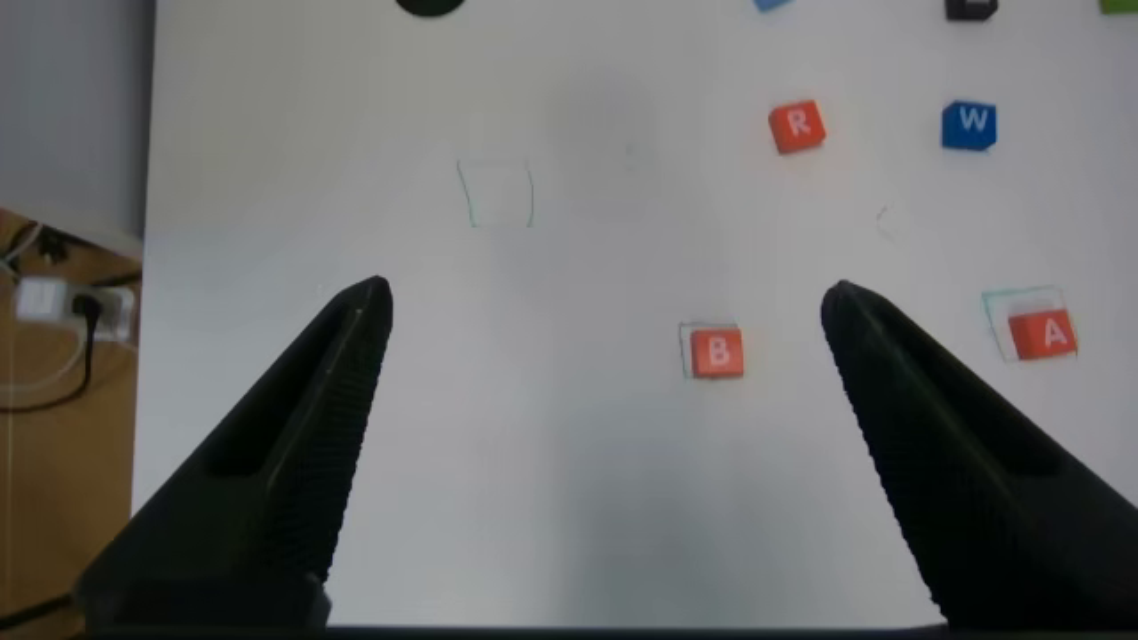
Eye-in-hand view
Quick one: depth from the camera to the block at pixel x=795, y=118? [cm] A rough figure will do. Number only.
40
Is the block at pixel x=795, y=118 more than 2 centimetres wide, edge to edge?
Yes
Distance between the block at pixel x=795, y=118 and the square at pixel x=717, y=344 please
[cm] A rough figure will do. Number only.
17
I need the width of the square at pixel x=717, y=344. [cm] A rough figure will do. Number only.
3
